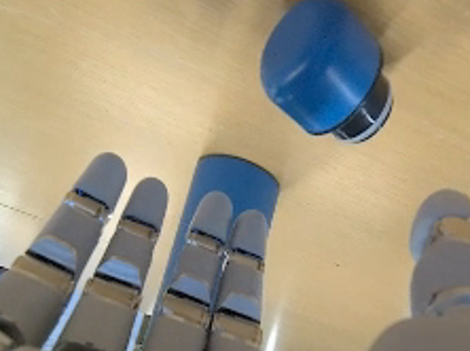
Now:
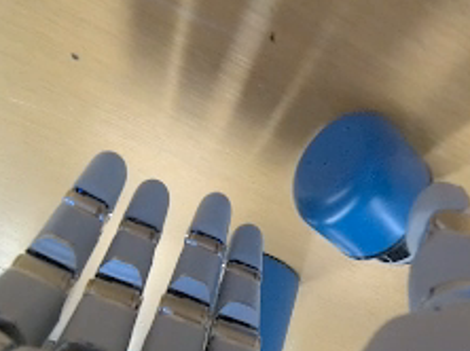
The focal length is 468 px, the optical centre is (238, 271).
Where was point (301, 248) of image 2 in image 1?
[280, 152]
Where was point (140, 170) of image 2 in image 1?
[123, 76]
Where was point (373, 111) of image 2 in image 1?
out of view
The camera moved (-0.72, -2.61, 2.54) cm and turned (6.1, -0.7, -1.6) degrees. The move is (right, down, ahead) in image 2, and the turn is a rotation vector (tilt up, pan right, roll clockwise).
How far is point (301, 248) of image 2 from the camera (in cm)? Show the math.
Same point in image 1: (280, 152)
Lens distortion: small, but non-square pixels can throw off triangulation
Depth: about 29.3 cm
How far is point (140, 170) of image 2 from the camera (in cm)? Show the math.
Same point in image 1: (123, 76)
Lens distortion: small, but non-square pixels can throw off triangulation
Depth: about 26.7 cm
